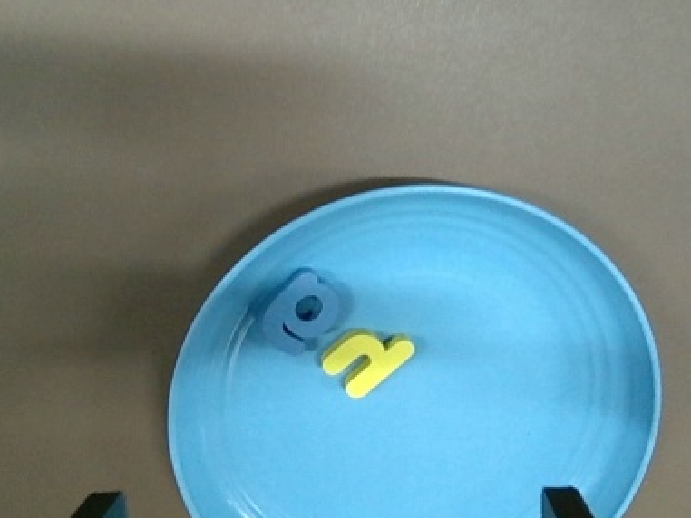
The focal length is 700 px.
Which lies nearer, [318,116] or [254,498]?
[318,116]

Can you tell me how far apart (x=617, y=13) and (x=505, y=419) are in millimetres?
172

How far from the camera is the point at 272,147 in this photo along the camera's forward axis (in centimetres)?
26.9

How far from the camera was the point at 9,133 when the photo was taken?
26.3 cm

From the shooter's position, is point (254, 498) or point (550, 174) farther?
point (254, 498)

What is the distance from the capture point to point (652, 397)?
28.0cm

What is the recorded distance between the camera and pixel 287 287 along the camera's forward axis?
273mm

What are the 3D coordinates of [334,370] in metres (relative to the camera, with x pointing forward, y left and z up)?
(0.284, 0.004, -0.045)

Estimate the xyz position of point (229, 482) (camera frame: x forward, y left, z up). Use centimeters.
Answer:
(29.2, 4.7, -9.2)

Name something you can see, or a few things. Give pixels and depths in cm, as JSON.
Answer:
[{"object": "grey-blue letter", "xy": [303, 308], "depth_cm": 28.0}, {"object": "yellow letter", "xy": [367, 363], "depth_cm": 28.6}, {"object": "light blue plate", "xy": [523, 384], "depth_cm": 29.7}]

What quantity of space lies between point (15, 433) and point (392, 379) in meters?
0.157

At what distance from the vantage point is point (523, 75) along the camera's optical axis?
26.6cm

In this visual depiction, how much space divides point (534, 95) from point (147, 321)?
17.7 cm

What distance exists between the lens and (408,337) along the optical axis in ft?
0.947

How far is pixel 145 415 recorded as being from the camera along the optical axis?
0.296m

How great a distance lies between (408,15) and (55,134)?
0.138 metres

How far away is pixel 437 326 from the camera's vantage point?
28.9cm
